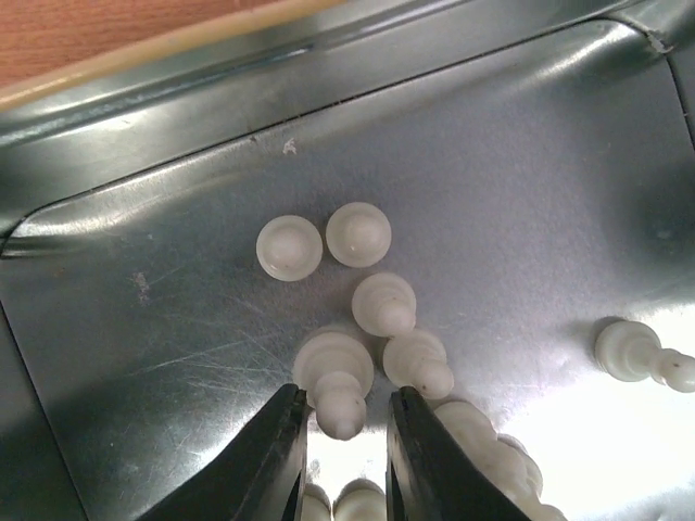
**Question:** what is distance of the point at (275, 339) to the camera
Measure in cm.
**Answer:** Looks like 10.8 cm.

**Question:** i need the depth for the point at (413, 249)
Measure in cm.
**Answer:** Close to 10.8 cm.

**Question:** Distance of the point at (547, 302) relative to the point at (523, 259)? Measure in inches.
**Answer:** Best guess: 0.5 in.

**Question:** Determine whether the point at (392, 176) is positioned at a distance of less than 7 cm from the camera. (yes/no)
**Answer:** No.

